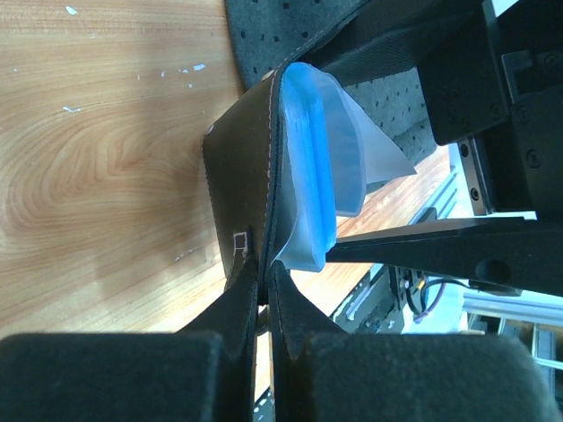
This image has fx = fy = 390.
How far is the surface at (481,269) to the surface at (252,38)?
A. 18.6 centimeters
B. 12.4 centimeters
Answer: A
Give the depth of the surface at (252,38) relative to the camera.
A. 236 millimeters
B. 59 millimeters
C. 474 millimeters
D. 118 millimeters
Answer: A
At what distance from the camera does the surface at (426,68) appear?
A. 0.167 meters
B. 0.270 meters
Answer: A
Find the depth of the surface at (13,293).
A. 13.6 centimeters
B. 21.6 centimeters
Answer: A
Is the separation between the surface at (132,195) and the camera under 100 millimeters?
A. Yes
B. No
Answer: B
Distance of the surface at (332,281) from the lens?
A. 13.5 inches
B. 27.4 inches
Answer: A
